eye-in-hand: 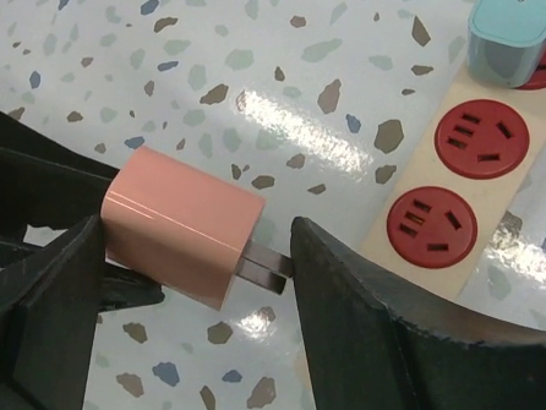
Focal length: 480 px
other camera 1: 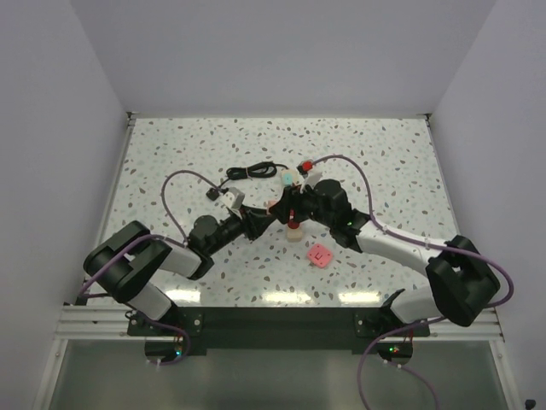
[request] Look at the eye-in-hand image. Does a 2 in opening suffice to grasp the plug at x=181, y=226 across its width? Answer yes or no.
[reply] Yes.
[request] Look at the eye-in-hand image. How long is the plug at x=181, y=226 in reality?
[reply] Looks like 2.4 in.
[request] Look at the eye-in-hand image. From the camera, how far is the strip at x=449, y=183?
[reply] It's about 8.5 in away.
